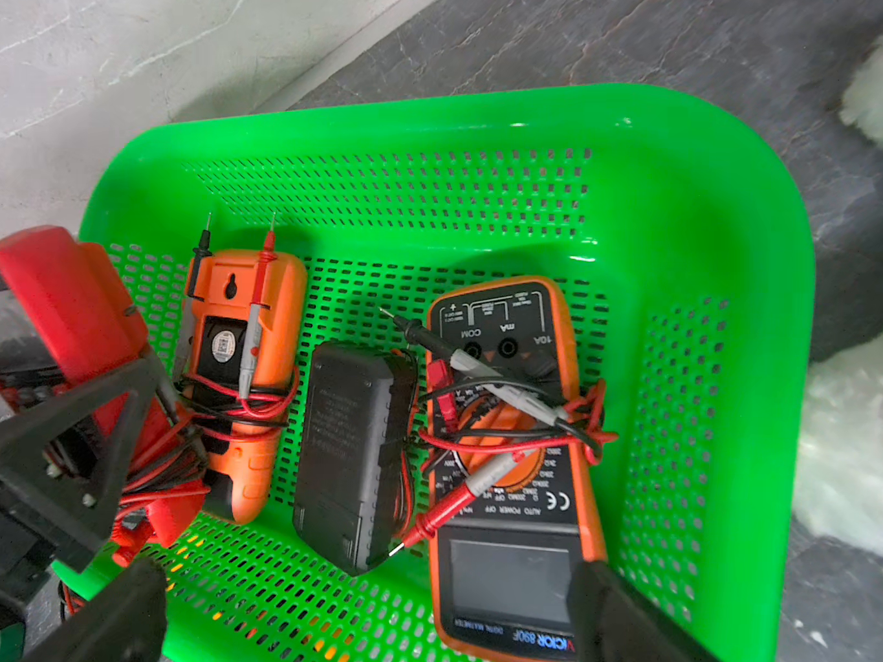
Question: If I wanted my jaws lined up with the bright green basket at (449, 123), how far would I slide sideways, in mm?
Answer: 30 right

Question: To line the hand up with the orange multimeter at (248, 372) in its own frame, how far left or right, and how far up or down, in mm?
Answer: 83 left, then 57 down

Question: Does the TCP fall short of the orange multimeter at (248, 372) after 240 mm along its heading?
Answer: no

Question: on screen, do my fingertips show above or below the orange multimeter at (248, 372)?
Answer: below

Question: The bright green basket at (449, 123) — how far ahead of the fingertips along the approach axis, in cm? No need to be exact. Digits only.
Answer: 15

